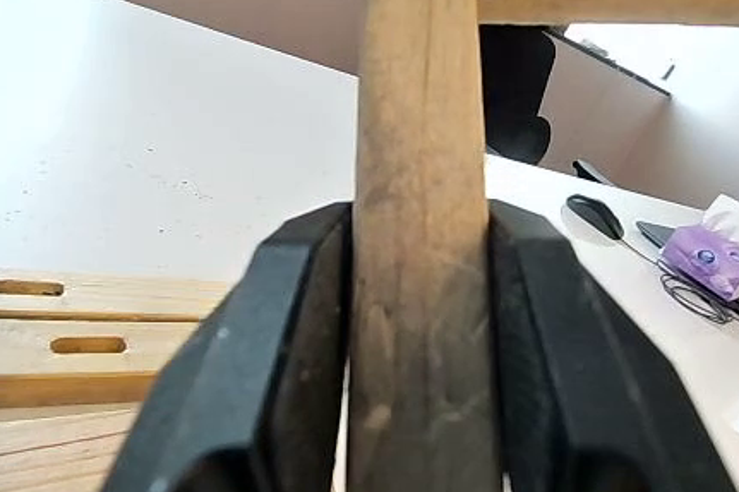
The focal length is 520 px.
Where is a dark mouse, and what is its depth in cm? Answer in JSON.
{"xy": [592, 210], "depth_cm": 81.4}
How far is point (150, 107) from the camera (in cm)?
49.4
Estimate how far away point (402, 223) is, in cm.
8.8
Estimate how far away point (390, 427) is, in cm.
7.9
